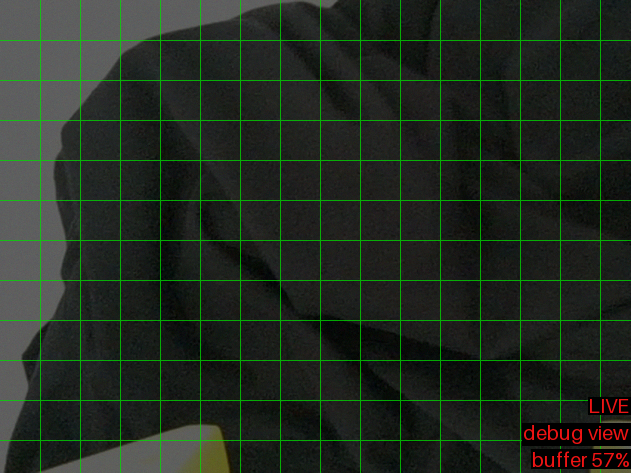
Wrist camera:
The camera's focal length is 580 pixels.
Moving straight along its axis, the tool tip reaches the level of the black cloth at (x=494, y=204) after 13.0cm.
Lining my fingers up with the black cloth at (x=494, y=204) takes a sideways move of 3.3cm right.
